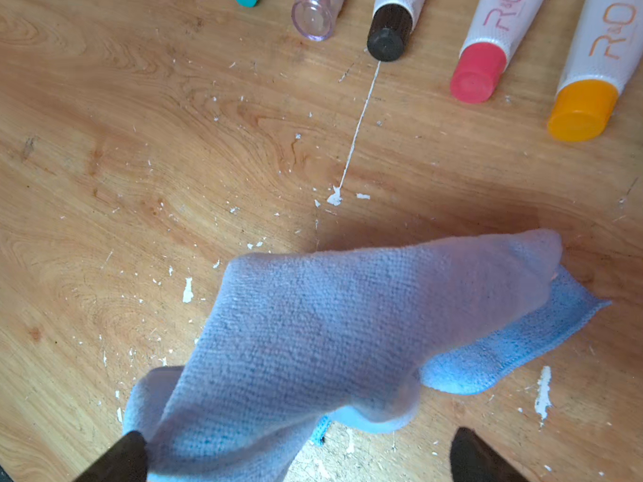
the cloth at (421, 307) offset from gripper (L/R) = Right: 4.6 cm.
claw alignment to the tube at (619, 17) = Right: 18.3 cm, up: 12.6 cm.
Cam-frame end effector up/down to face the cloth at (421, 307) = Up.
